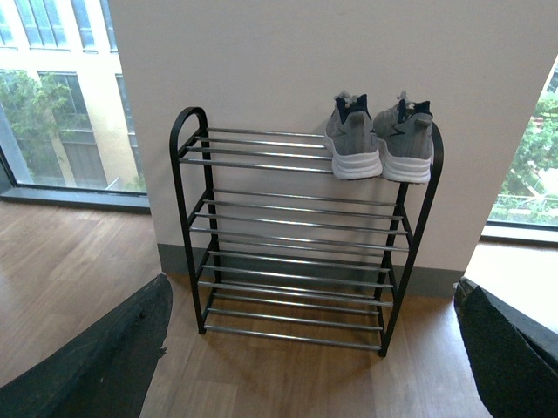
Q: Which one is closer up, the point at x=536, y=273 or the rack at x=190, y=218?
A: The rack at x=190, y=218
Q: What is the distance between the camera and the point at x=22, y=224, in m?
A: 1.337 metres
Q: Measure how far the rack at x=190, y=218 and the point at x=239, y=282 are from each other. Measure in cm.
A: 30.7 centimetres
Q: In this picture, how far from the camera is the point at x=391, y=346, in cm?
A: 87.6 centimetres
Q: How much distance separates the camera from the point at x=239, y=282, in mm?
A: 1013 millimetres
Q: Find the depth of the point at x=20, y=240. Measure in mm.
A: 1249 millimetres
